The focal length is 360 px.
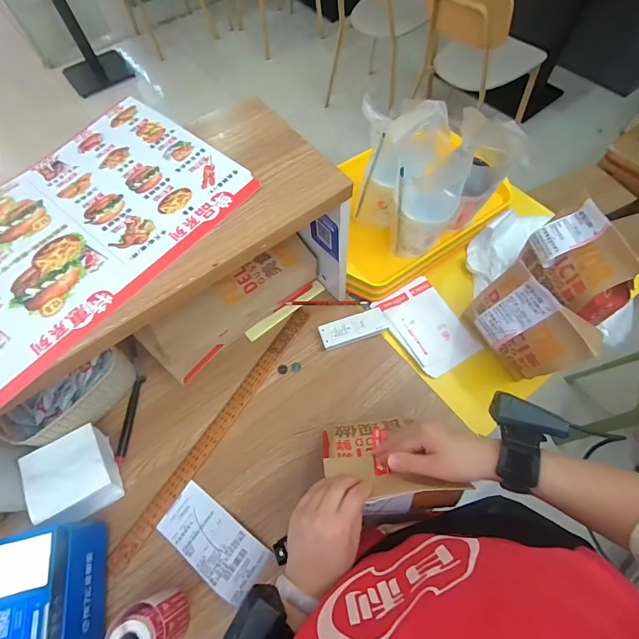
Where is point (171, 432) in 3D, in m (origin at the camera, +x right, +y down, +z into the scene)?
(-0.250, 0.192, 0.605)

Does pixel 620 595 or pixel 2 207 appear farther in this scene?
pixel 2 207

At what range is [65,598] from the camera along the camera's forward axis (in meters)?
0.445

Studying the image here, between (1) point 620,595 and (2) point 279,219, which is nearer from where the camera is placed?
(1) point 620,595

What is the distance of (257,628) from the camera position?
0.945ft

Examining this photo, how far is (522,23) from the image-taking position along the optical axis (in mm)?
1849

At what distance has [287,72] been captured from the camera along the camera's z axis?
7.471 ft

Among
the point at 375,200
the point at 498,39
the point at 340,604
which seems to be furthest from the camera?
the point at 498,39

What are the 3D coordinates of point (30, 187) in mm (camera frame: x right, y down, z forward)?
(-375, -172, 465)

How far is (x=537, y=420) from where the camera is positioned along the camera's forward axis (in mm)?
367

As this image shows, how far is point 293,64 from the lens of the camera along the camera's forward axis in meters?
2.311

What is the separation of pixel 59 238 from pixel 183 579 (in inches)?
19.30

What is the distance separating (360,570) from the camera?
330mm

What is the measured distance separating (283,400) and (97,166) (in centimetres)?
43.9

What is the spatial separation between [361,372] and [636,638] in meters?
0.458

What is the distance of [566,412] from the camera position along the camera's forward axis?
1225mm

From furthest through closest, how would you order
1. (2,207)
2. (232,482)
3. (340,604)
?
(232,482) > (2,207) > (340,604)

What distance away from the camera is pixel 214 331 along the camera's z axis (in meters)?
0.613

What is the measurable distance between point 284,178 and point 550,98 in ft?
6.818

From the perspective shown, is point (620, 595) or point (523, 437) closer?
point (620, 595)

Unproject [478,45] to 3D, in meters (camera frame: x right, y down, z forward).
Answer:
(0.553, -0.950, 1.239)

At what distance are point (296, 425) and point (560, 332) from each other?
1.364 feet

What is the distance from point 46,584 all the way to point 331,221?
23.90 inches
